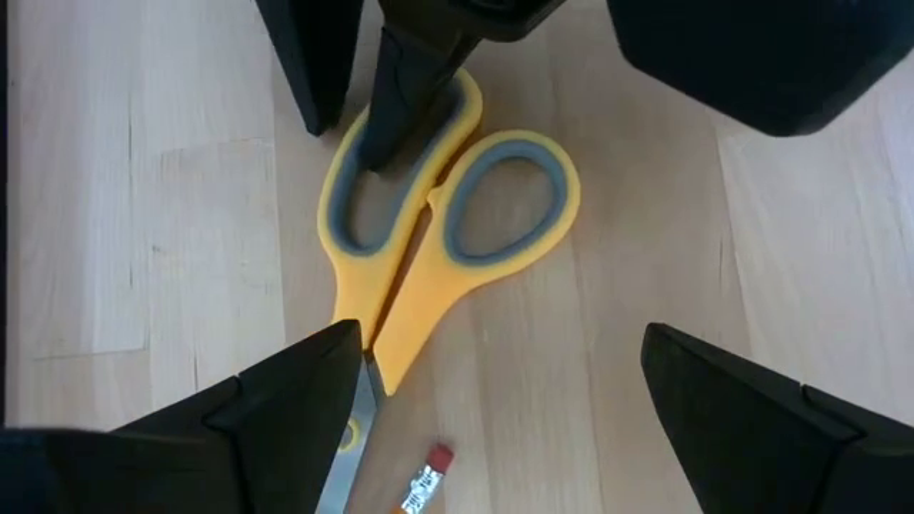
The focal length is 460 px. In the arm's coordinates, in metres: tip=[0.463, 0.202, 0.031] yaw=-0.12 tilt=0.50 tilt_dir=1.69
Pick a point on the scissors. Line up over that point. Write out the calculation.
Scissors: pixel (446, 271)
Spot straight below the gripper: (507, 338)
Offset right in the picture ≈ -0.018 m
Offset up in the picture ≈ 0.020 m
Picture right, in the arm's axes = (cos(yaw), sin(yaw)) = (cos(-0.12), sin(-0.12)) = (0.993, -0.120)
Picture up, in the arm's axes = (-sin(yaw), cos(yaw)) = (0.120, 0.993)
Move = offset right * picture right + offset up * picture up = -0.018 * (0.993, -0.120) + 0.020 * (0.120, 0.993) = (-0.015, 0.022) m
Target = tip + move = (0.463, 0.202) + (-0.015, 0.022) = (0.448, 0.224) m
Distance to move = sqrt((-0.015)^2 + 0.022^2) = 0.027 m
Lined up before the move (within 0.02 m)? 0.027 >= 0.02, so no
